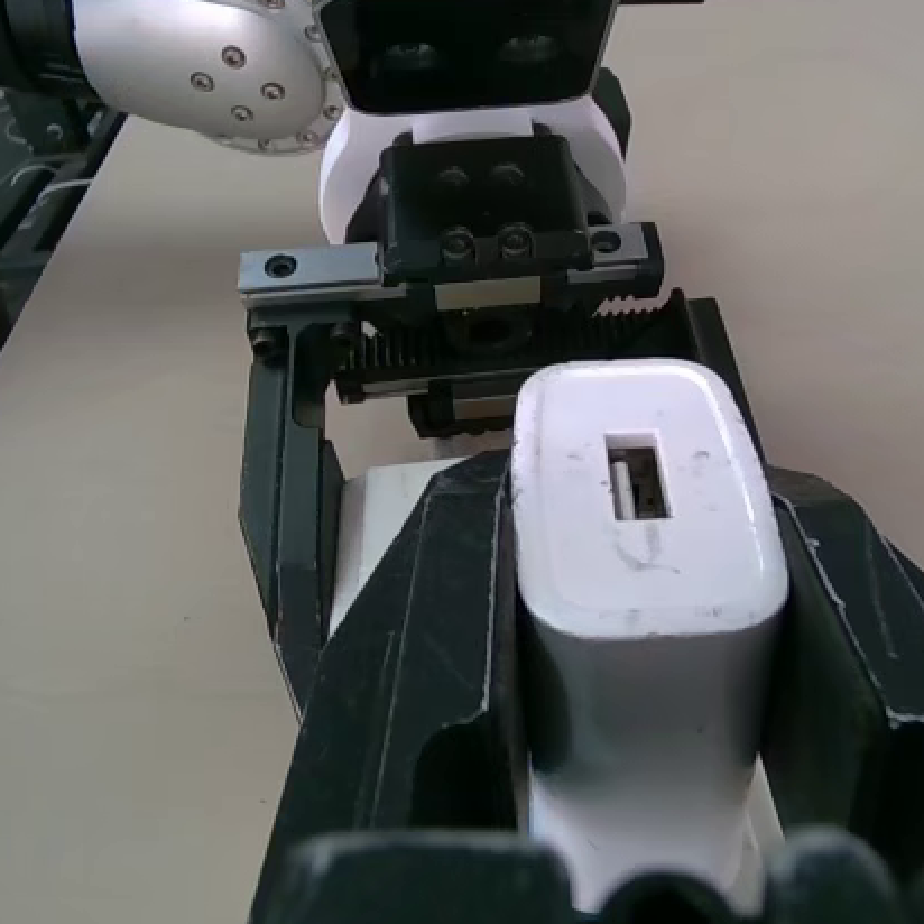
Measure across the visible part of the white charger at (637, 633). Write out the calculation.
Real size ≈ 2.0 cm
Endpoints: (529, 637), (780, 629)
Size in the image = sqrt((780 - 529)^2 + (637 - 629)^2) = 251 px
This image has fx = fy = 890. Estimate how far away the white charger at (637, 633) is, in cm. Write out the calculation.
Depth = focal length * real size / size in the image = 890 * 2.0 / 251 = 7.1 cm
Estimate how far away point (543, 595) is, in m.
0.070
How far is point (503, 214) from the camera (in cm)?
15.5
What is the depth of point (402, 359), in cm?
16.2
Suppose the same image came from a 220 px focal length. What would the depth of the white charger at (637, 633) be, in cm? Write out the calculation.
Depth = focal length * real size / size in the image = 220 * 2.0 / 251 = 1.8 cm
